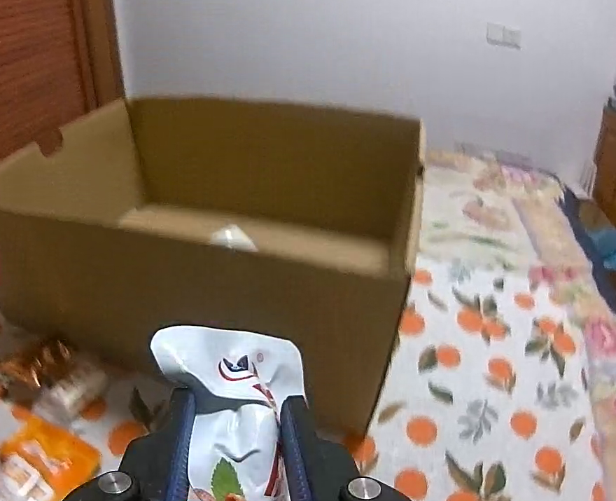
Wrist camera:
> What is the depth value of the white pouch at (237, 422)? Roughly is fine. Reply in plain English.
Somewhere near 106 millimetres.
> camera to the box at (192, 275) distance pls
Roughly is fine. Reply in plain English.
The depth is 197 millimetres.
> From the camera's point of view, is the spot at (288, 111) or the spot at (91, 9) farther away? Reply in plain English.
The spot at (91, 9).
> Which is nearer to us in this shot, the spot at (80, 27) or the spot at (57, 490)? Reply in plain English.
The spot at (57, 490) sits closer.
